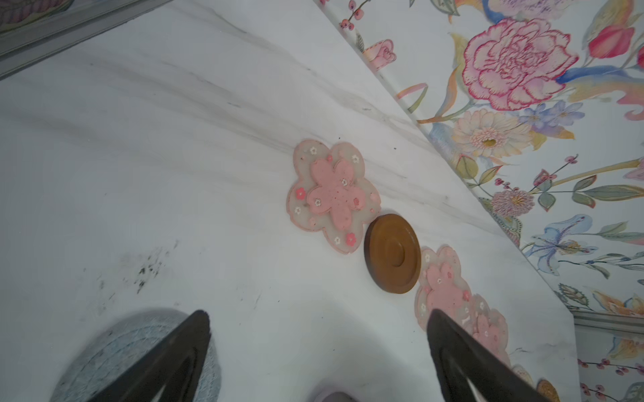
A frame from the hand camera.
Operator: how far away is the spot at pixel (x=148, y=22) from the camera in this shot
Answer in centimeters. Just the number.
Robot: 24.5
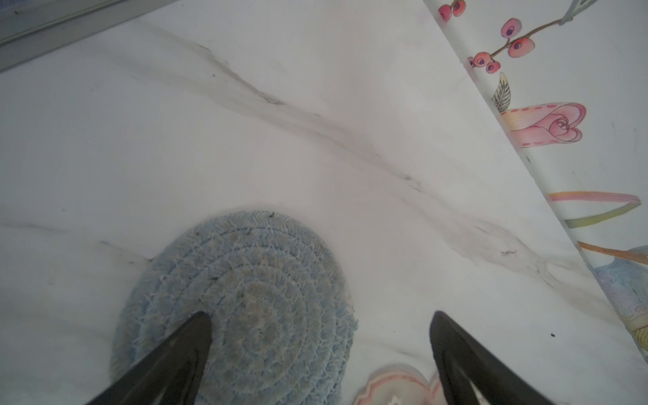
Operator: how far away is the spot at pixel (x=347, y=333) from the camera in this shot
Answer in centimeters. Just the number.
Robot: 12.8
